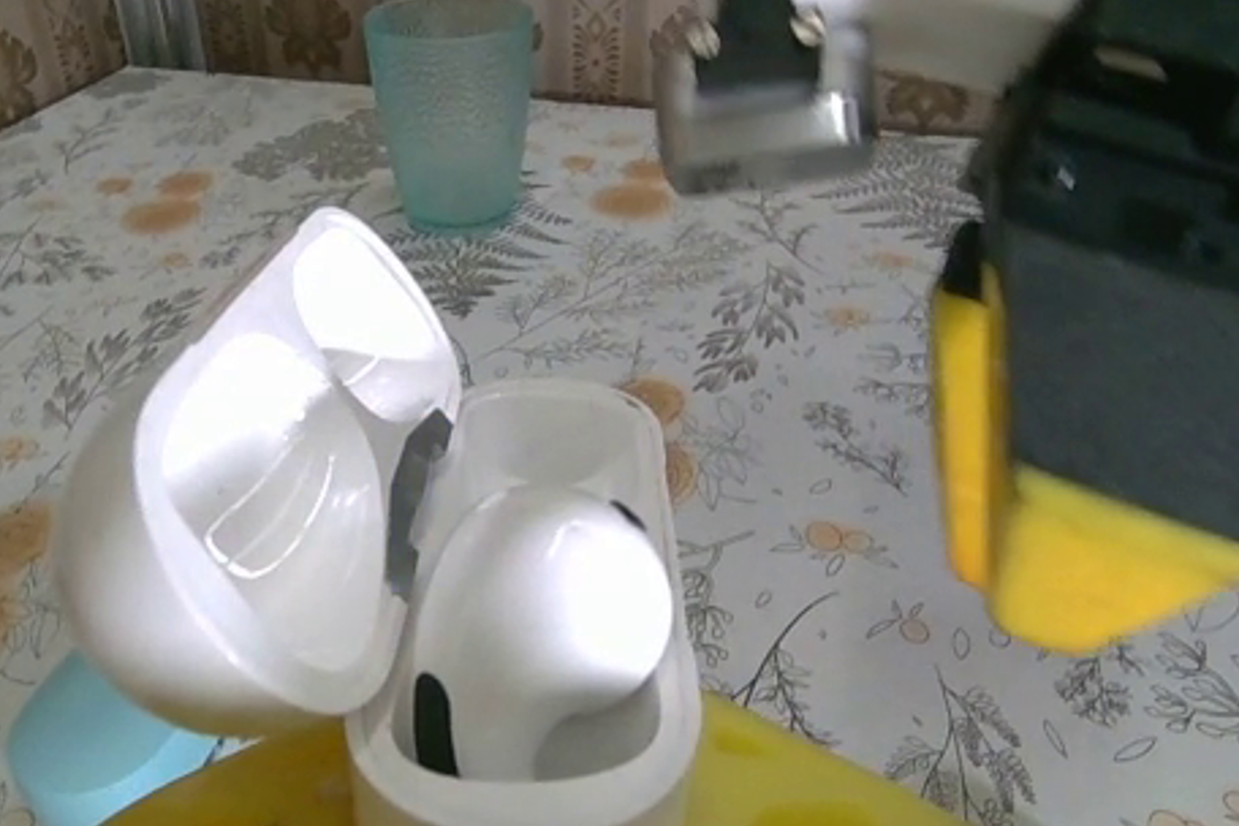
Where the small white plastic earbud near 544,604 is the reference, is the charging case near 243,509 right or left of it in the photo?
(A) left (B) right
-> (A)
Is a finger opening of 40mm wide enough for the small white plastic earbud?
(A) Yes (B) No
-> (A)
